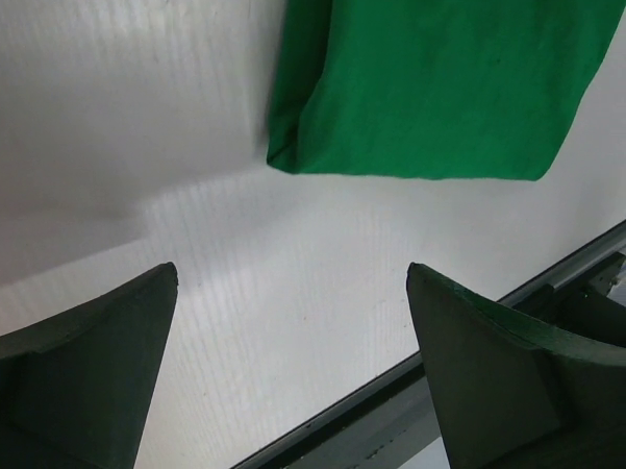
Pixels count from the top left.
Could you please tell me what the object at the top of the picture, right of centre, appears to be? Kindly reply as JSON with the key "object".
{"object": "a piece of green fabric, possibly a folded cloth or garment"}
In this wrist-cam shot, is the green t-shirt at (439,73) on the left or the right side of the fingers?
right
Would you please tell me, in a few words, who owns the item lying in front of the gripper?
Sorry, the photo can't show that.
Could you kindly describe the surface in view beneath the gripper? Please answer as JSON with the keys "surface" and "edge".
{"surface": "a flat, pale, whitish surface with faint streaks", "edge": "dark grey or black"}
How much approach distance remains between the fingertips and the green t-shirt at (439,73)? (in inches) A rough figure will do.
about 4 inches
